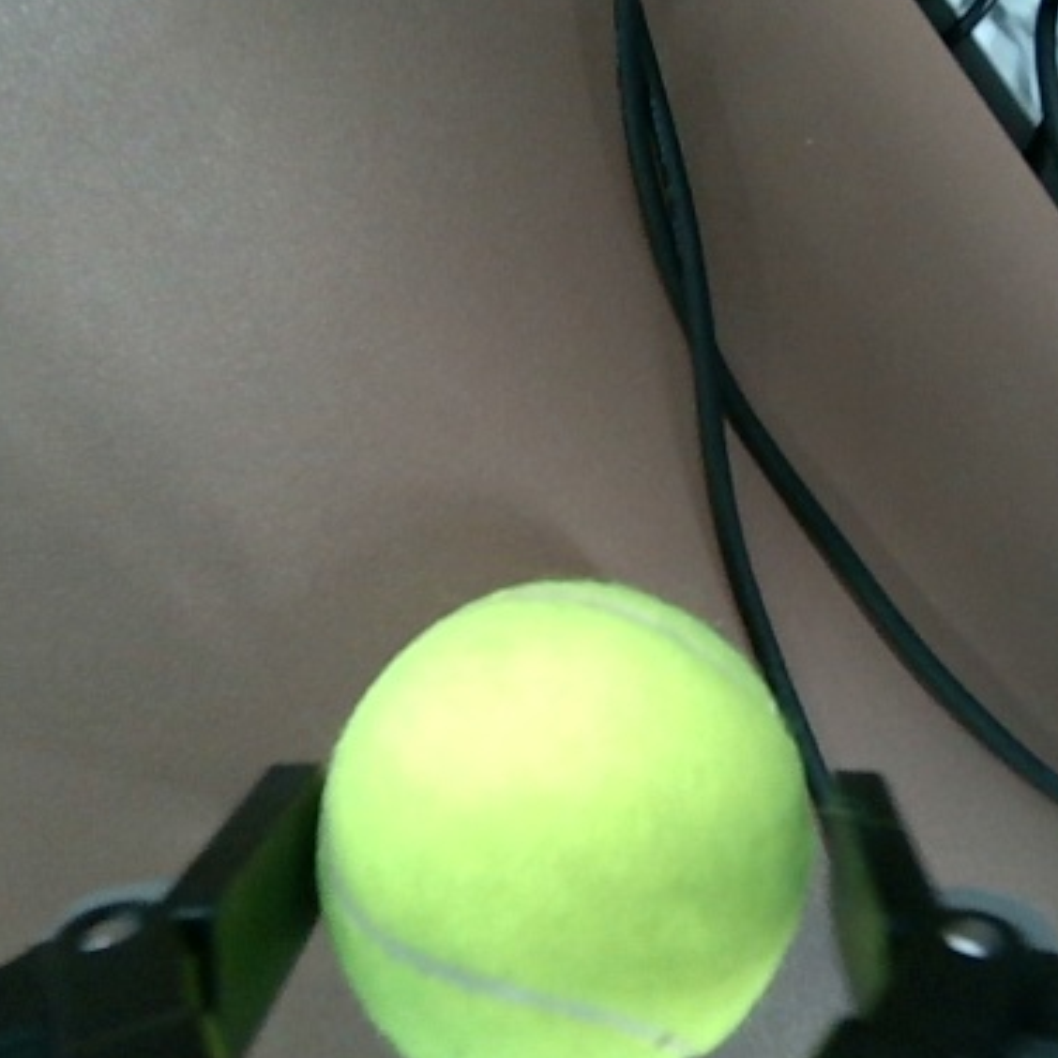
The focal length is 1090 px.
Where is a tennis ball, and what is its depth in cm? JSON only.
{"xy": [566, 828], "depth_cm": 13.3}
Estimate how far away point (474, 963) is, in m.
0.131
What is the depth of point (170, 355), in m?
0.172
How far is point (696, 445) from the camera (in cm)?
19.7
